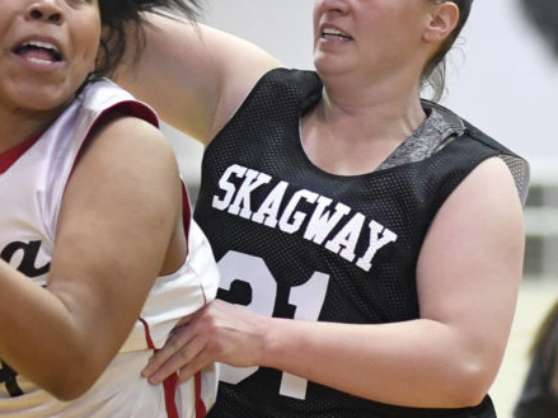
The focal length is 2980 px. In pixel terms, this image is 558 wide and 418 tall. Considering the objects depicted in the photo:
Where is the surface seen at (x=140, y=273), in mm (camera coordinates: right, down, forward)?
(-176, 82, 3797)

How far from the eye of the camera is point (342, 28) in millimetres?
5073

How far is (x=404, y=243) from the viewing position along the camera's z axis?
16.0ft

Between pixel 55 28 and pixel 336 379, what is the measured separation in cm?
86

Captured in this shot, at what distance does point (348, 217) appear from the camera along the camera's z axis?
4.94 meters

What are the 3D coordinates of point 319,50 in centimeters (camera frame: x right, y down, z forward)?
(7, -27, 509)

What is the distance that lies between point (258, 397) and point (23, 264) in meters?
1.06

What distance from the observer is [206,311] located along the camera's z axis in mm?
4434

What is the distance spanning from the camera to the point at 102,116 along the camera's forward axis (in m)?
4.02

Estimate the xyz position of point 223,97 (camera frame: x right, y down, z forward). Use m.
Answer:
(-0.10, -0.21, 5.47)

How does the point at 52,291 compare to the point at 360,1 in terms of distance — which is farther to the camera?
the point at 360,1

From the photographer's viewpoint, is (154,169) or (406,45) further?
(406,45)

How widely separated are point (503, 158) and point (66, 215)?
1.48 m

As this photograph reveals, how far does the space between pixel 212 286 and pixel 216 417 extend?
19.9 inches

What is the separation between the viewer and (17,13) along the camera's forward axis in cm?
402

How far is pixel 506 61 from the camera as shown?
21905mm

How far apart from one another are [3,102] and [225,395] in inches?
38.7

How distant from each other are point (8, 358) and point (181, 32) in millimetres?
2006

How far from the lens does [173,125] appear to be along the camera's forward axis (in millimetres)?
5680

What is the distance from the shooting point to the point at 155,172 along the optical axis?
3956 mm
